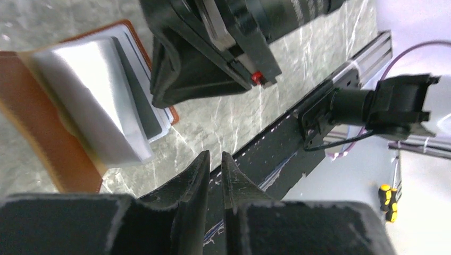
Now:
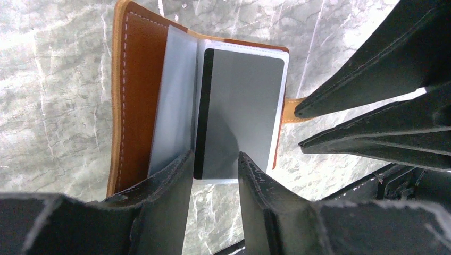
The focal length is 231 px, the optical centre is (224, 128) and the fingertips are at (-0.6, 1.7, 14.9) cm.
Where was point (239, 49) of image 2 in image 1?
[70, 45]
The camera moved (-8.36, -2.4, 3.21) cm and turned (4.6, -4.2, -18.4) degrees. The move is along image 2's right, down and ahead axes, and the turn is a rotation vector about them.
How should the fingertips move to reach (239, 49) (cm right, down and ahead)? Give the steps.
Same point in image 1: (70, 45)
Lens distortion: small
Without the rotation = (70, 45) rotated by (-4.6, 4.2, 18.4) degrees = (126, 30)
Disparity in x = 126 − 239 = -113 px
Pixels from centre = 126 − 224 = -98 px
Depth = (focal length × move right − pixels from centre × move ahead) / disparity = (231 × (-8.36) − (-98) × 3.21) / (-113) = (-1931.16 − (-314.58)) / (-113) = -1616.58 / (-113) = 14.3 cm
Right of the camera = (x − centre x) × depth / focal length = (239 − 224) × 14.3 / 231 = 0.9 cm
Down from the camera = (y − centre y) × depth / focal length = (49 − 128) × 14.3 / 231 = -4.9 cm
From the fingertips = (right, down, depth) − fingertips = (0.9, -4.9, 14.3) − (-0.6, 1.7, 14.9) = (1.5, -6.6, -0.6) cm
If I closed now, would that point be between the fingertips? no
